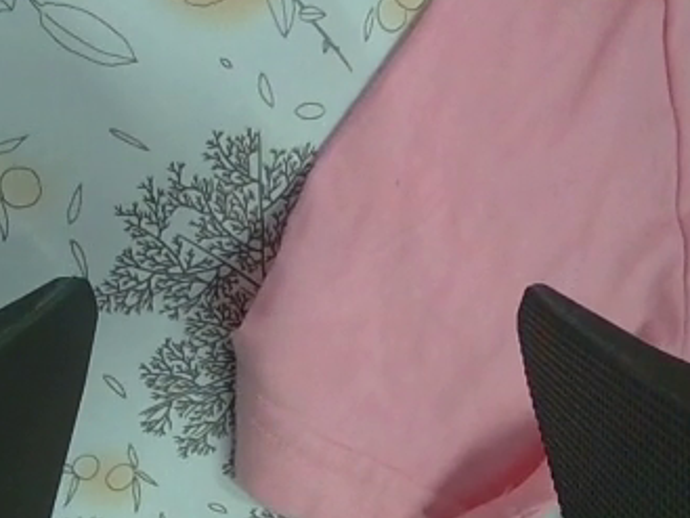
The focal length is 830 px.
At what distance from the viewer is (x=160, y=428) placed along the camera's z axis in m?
0.19

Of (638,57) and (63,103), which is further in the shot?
(638,57)

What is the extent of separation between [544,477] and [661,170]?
9.7 cm

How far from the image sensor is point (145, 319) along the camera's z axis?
0.586 feet

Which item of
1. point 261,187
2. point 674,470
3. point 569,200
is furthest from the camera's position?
point 569,200

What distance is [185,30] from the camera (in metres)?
0.16

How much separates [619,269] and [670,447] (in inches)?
6.74

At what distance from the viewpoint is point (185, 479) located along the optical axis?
0.20 m

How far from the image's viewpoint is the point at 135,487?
190 mm

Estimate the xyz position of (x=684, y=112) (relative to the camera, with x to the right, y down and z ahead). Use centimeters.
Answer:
(10.1, -4.4, 24.7)

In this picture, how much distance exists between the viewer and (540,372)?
0.457ft

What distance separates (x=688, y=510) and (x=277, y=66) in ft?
0.40

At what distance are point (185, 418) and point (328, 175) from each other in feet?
0.21

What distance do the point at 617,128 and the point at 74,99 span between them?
15.2cm

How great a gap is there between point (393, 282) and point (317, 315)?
0.075ft

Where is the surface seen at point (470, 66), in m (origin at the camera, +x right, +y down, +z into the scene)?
(0.031, -0.048, 0.202)

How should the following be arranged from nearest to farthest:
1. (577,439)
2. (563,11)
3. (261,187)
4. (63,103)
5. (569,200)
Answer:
(577,439) → (63,103) → (261,187) → (563,11) → (569,200)

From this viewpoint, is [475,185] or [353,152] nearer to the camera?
[353,152]

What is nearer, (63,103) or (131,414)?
(63,103)

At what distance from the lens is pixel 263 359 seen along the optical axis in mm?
188

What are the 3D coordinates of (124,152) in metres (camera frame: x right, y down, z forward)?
(-0.045, -0.022, 0.164)

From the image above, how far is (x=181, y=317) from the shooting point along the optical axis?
183 millimetres

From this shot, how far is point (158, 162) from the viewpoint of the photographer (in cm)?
16.9
